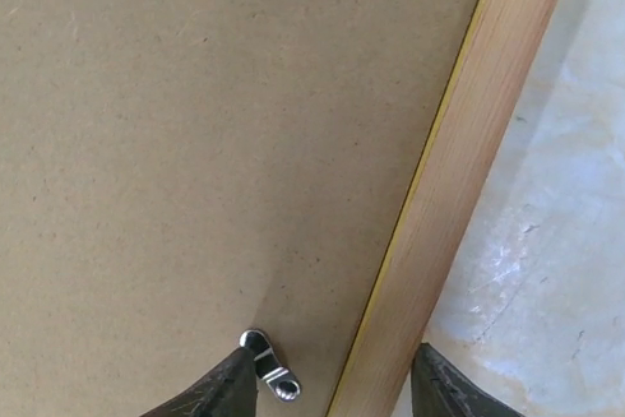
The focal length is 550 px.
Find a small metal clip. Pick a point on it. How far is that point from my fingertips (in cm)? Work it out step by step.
Where the fingertips would meet: at (334, 355), depth ~ 14.9 cm
Small metal clip: at (273, 367), depth ~ 15.5 cm
Forward = object depth - fingertip depth = 15.5 - 14.9 = 0.6 cm
Right of the fingertips ~ -1.7 cm
Down from the fingertips ~ 0.4 cm
Distance = sqrt(forward**2 + right**2 + down**2) = sqrt(0.6**2 + (-1.7)**2 + 0.4**2) = 1.8 cm
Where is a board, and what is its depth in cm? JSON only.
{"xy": [88, 162], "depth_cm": 14.1}
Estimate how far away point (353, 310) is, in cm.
15.1
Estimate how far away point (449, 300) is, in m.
0.154
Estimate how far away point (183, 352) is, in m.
0.156
